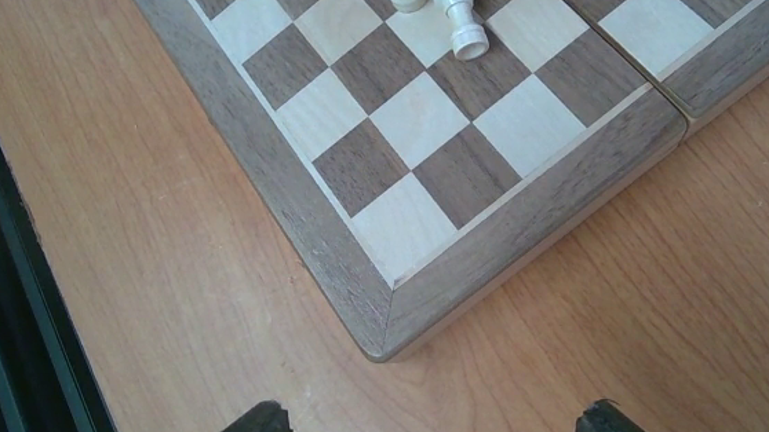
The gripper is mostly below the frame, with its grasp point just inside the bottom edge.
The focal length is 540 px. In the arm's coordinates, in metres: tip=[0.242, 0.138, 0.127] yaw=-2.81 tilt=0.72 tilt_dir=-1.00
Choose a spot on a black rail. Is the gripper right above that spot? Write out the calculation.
Black rail: at (26, 380)
Spot straight below the gripper: (495, 402)
Gap right in the picture ≈ -0.229 m
Gap up in the picture ≈ 0.006 m
Picture right, in the arm's axes = (cos(yaw), sin(yaw)) = (cos(-2.81), sin(-2.81)) = (-0.946, -0.326)
Picture up, in the arm's axes = (-sin(yaw), cos(yaw)) = (0.326, -0.946)
Move = gap right × picture right + gap up × picture up = -0.229 × (-0.946, -0.326) + 0.006 × (0.326, -0.946) = (0.219, 0.069) m
Goal = tip + move = (0.242, 0.138) + (0.219, 0.069) = (0.461, 0.207) m
Distance to move = √(0.219² + 0.069²) = 0.230 m
Lined up (within 0.02 m)? 0.230 ≥ 0.02, so no
